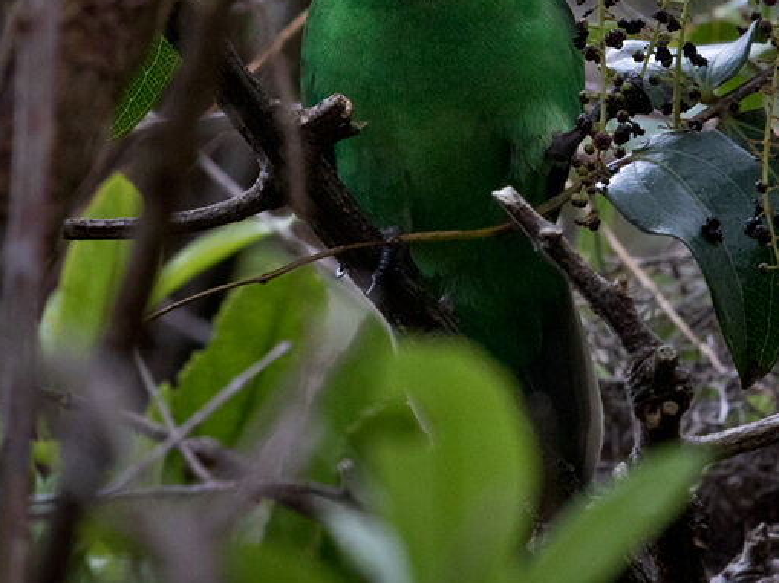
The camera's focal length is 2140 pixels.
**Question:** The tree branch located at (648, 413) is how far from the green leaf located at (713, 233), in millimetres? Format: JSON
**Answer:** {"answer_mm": 71}

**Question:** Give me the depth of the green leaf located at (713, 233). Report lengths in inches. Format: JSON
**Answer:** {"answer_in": 27}

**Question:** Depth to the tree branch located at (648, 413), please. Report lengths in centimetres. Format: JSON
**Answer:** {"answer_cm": 66}

